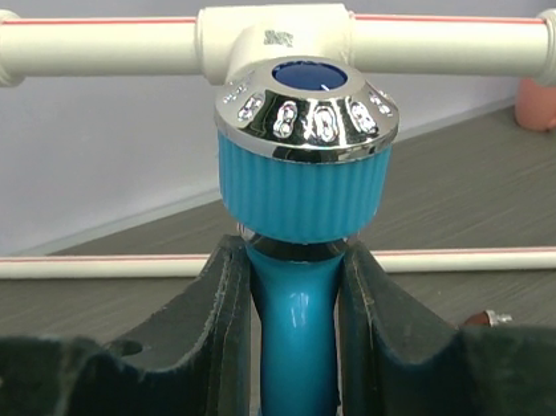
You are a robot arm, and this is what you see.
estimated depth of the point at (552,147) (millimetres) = 780
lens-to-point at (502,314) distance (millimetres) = 566
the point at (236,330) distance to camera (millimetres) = 94
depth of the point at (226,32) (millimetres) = 213
